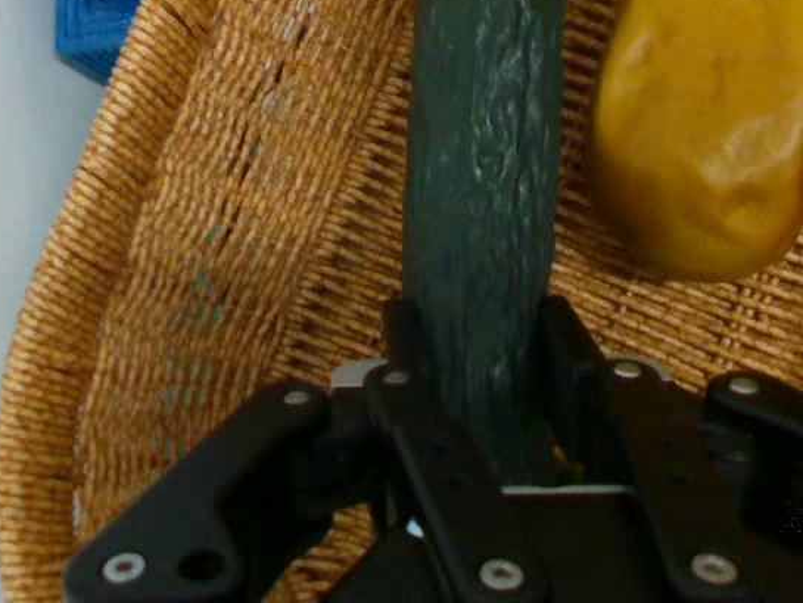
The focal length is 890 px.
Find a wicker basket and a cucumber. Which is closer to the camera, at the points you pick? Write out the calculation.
Wicker basket: at (221, 257), depth: about 26.9 cm
Cucumber: at (484, 137), depth: about 17.6 cm
Depths: 17.6 < 26.9
Closer: cucumber
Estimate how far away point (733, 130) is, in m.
0.210
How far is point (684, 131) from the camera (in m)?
0.213
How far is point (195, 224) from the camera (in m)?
0.261
